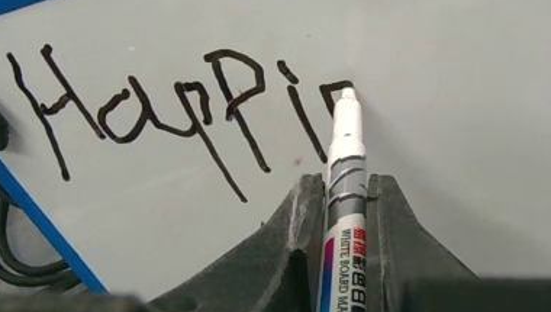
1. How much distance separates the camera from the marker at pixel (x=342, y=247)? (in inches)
4.6
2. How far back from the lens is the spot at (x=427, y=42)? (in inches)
6.9
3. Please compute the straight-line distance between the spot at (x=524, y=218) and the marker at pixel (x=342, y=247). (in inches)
4.5
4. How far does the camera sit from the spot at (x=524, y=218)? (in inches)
8.1
